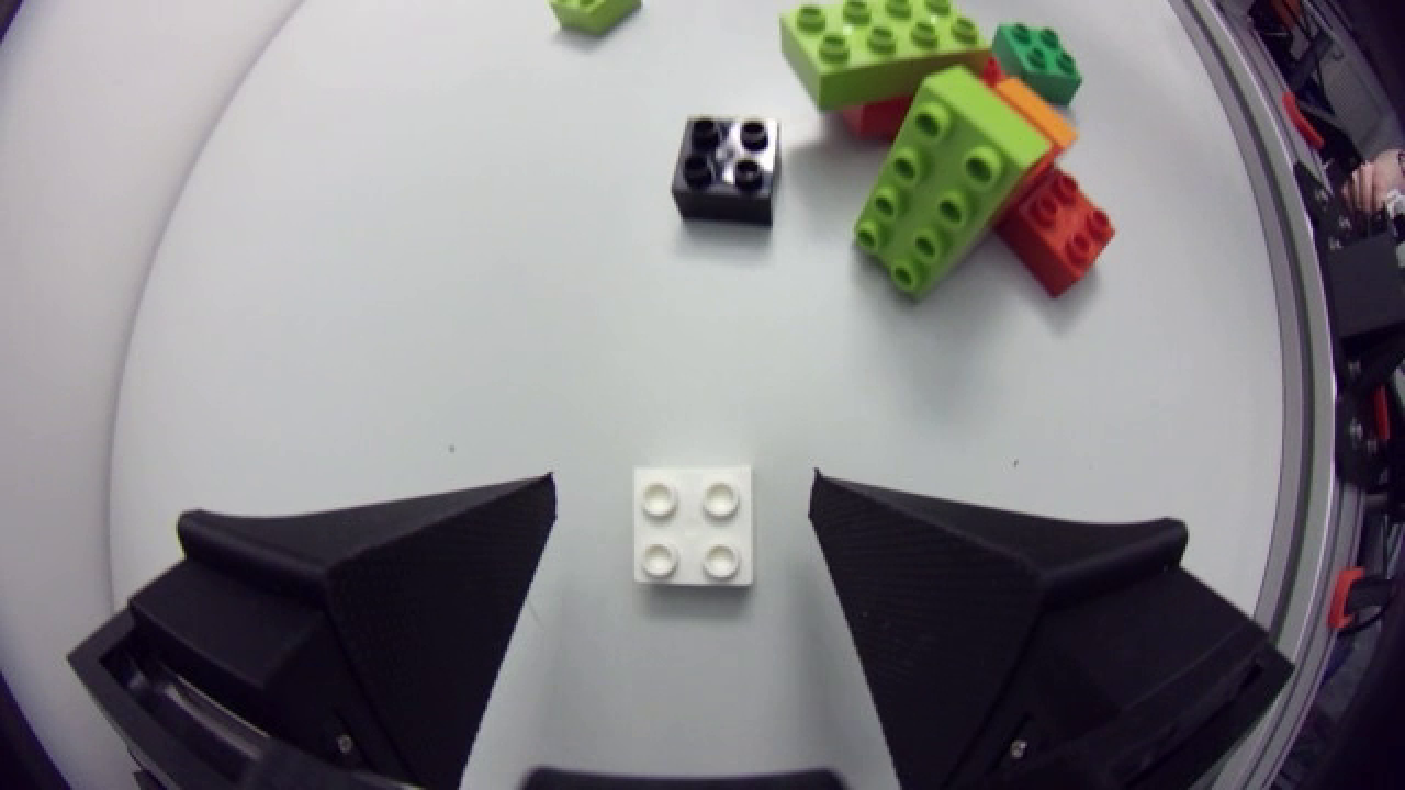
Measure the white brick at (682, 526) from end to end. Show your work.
Physical size ≈ 3.1 cm
Edges: (635, 526), (754, 526)
Apparent size = 754 - 635 = 119 px
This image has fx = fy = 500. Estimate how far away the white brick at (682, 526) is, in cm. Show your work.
Depth = focal length * physical size / apparent size = 500 * 3.1 / 119 = 13.0 cm
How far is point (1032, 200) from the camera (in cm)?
12.5
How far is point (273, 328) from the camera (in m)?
0.20
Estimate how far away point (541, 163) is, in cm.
18.5
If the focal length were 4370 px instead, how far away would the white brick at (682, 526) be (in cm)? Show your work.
Depth = focal length * physical size / apparent size = 4370 * 3.1 / 119 = 113.8 cm
